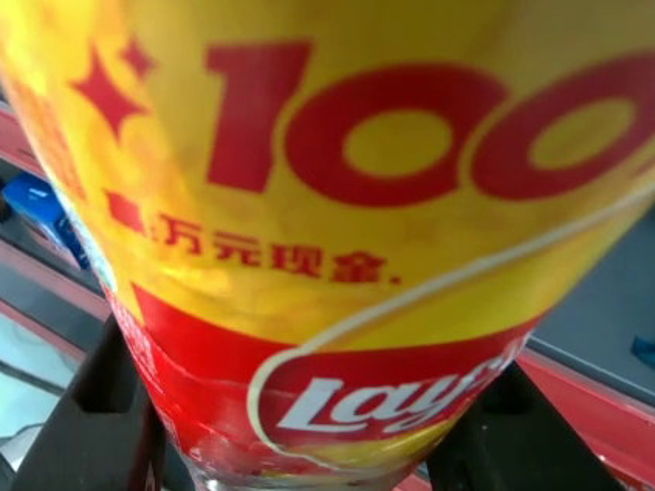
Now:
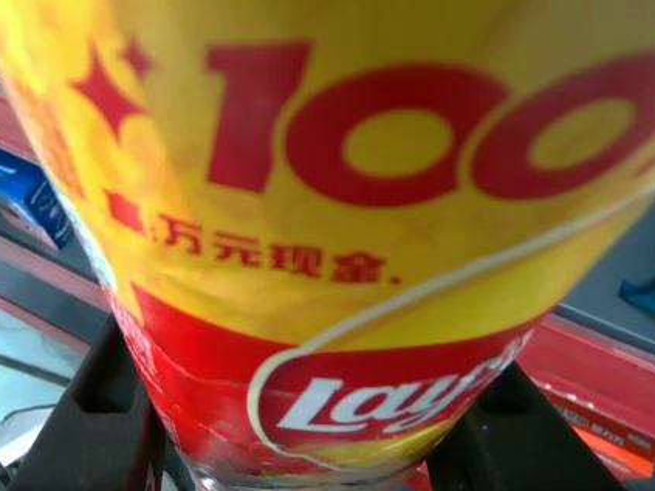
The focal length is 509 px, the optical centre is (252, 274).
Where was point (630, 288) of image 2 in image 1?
[643, 345]
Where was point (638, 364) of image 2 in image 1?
[649, 420]
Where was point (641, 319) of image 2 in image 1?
[653, 376]
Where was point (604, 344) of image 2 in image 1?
[616, 399]
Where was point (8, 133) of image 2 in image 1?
hidden
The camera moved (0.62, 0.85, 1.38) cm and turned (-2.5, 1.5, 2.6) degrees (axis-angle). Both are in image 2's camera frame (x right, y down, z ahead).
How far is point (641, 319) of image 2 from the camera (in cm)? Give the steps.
Same point in image 1: (653, 376)
Lens distortion: small
Without the rotation = (653, 376) rotated by (2.5, -1.5, -2.6) degrees = (633, 334)
Parallax in y = 334 - 319 = 15 px
Pixels from centre = 334 - 274 = 60 px
Depth = (focal length * move down - pixels from centre * move ahead) / parallax = (509 * 0.85 - 60 * 1.38) / 15 = (432.65 - 82.8) / 15 = 349.85 / 15 = 23.3 cm
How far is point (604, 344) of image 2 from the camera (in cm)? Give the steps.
Same point in image 1: (616, 399)
Lens distortion: small
Without the rotation = (616, 399) rotated by (2.5, -1.5, -2.6) degrees = (598, 358)
Parallax in y = 358 - 344 = 14 px
Pixels from centre = 358 - 274 = 84 px
Depth = (focal length * move down - pixels from centre * move ahead) / parallax = (509 * 0.85 - 84 * 1.38) / 14 = (432.65 - 115.92) / 14 = 316.73 / 14 = 22.6 cm
